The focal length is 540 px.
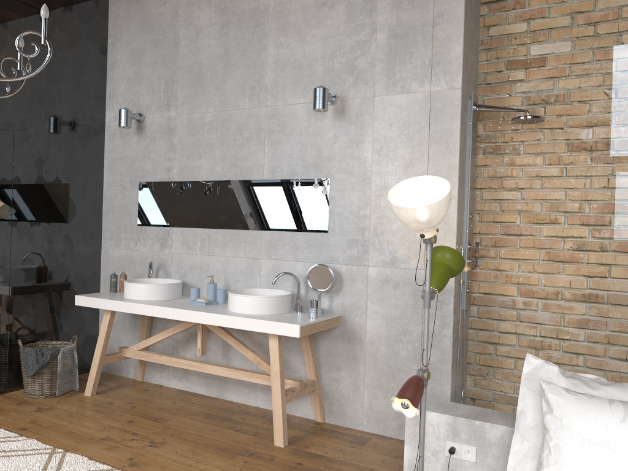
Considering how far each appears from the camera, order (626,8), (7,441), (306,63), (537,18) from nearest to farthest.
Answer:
(626,8)
(537,18)
(7,441)
(306,63)

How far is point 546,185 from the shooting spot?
2.51 m

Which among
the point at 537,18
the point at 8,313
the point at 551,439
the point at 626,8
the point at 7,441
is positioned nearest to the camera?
the point at 551,439

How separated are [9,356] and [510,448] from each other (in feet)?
12.2

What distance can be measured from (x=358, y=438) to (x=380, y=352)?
56cm

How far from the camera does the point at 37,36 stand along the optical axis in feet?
14.0

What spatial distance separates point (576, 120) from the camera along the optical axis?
246 centimetres

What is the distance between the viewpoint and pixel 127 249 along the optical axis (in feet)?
15.5

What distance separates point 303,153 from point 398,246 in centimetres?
96

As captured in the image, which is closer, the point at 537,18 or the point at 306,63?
the point at 537,18

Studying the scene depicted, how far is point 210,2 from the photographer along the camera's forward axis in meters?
4.30

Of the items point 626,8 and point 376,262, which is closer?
point 626,8

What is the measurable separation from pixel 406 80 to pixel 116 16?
9.34 feet

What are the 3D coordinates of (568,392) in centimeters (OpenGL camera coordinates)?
(96, -59, -205)

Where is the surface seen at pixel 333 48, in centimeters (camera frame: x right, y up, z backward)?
(14, 130, -376)

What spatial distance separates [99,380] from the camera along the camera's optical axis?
165 inches

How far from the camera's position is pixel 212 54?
4286mm

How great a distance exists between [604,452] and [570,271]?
853 millimetres

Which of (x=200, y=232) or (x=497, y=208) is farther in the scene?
(x=200, y=232)

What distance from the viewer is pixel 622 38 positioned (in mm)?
2371

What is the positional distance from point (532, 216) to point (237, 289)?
2.10 meters

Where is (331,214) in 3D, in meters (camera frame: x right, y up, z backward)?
(0.12, 0.15, -3.76)

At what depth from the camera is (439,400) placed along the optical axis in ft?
8.96
